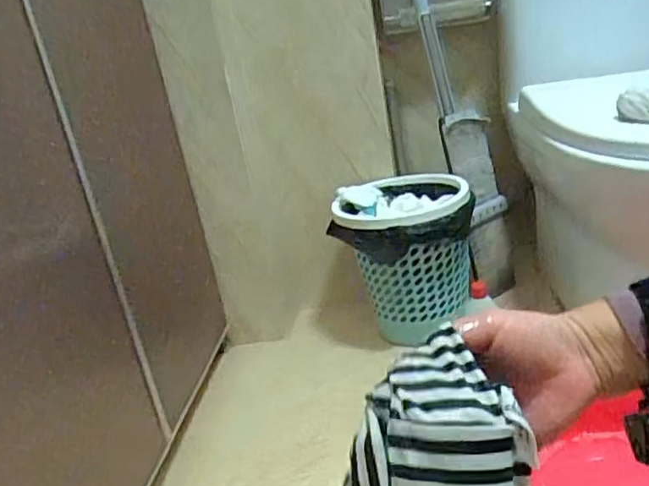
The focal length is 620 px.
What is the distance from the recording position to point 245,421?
1104 mm

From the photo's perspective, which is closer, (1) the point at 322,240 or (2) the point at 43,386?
(2) the point at 43,386

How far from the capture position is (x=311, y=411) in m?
1.110

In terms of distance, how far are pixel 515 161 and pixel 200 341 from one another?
0.737m

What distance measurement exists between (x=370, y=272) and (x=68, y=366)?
0.516 metres

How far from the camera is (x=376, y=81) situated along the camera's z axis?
1.303 metres

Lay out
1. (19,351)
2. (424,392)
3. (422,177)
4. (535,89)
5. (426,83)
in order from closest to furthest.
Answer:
(424,392) < (19,351) < (535,89) < (422,177) < (426,83)

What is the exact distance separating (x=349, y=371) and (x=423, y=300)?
0.194 m

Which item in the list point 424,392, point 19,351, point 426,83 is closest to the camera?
point 424,392

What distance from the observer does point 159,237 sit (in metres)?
1.241

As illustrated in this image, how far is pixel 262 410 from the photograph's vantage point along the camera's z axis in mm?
1133

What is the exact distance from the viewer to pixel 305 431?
1039 mm

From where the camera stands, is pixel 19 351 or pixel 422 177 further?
pixel 422 177

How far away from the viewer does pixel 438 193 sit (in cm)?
118.4

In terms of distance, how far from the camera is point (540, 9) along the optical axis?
1227 millimetres

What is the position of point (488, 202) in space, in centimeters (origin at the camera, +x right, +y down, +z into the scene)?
(34.1, -8.4, 124.7)

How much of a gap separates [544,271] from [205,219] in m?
0.737

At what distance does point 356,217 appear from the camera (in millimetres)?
1102

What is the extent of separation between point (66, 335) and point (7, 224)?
0.182m

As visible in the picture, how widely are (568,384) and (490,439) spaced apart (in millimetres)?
92

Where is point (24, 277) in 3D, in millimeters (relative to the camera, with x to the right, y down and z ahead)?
(-411, 48, 922)

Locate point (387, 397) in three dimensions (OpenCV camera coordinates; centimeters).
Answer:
(3.8, 9.1, 36.2)

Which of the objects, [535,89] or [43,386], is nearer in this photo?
[43,386]
